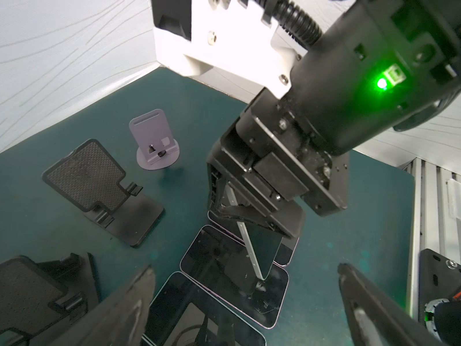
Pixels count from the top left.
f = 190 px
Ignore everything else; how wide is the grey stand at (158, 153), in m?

0.060 m.

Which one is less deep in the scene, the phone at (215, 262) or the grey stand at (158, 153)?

The phone.

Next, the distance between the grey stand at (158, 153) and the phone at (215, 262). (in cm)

20.8 cm.

